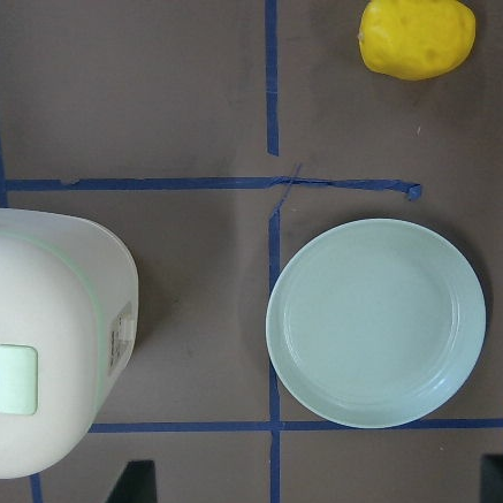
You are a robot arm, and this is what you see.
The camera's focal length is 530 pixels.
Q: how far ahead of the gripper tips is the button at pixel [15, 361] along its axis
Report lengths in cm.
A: Approx. 15.9 cm.
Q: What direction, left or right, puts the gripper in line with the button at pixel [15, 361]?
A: Left!
